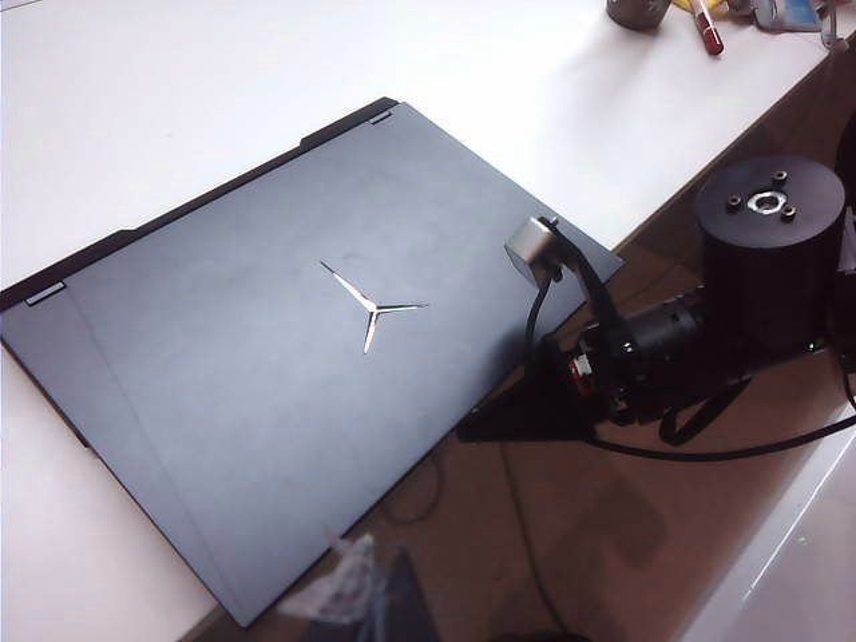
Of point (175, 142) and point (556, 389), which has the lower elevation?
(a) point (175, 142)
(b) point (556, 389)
(a) point (175, 142)
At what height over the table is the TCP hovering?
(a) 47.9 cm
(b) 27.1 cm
(b) 27.1 cm
